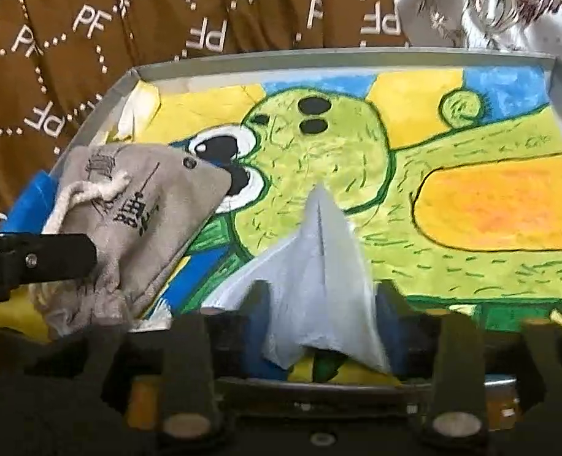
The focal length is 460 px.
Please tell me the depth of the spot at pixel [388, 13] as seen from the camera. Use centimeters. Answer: 31.6 cm
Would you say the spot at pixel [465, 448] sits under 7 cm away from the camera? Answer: yes
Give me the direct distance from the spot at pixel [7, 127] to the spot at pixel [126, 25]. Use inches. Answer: 4.8 in
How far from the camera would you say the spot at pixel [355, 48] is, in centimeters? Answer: 30.7 cm
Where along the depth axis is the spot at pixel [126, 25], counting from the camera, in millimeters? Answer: 325 mm
